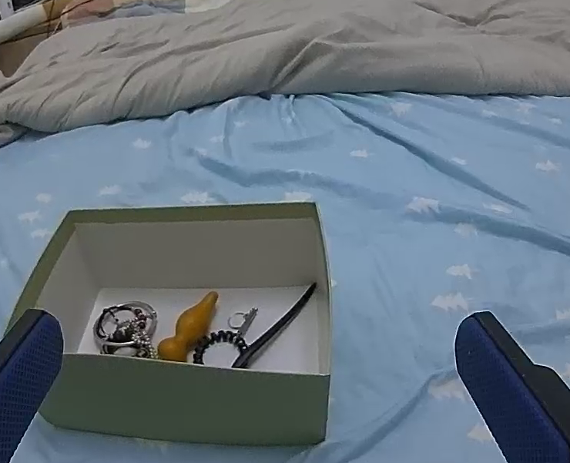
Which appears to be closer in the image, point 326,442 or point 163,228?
point 326,442

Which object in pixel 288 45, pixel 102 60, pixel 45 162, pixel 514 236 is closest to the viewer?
pixel 514 236

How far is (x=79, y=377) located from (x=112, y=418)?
56 millimetres

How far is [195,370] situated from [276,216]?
0.177m

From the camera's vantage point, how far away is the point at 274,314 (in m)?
0.461

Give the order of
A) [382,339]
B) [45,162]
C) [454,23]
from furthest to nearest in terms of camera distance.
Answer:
[454,23], [45,162], [382,339]

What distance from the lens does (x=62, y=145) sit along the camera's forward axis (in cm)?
75.8

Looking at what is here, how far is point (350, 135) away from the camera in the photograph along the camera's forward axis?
70.4cm

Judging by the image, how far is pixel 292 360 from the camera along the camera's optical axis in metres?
0.419

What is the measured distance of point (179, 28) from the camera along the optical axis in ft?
3.737

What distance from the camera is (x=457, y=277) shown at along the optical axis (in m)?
0.471

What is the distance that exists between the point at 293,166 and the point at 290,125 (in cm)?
12.0

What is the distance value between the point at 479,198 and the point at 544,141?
0.213m

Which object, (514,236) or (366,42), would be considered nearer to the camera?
(514,236)

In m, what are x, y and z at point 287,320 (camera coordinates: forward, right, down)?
(0.447, 0.003, 0.085)

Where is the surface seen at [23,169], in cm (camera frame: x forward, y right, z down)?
(71.4, -44.3, -9.6)

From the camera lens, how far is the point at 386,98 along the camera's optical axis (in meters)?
0.785

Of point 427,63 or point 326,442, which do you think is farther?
point 427,63

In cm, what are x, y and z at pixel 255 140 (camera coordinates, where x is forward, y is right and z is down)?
(71.2, -4.5, -13.8)

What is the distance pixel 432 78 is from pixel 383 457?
25.45 inches

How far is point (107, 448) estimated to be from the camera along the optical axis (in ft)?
1.145

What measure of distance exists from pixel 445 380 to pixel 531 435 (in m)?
0.333

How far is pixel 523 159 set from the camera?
2.050 feet
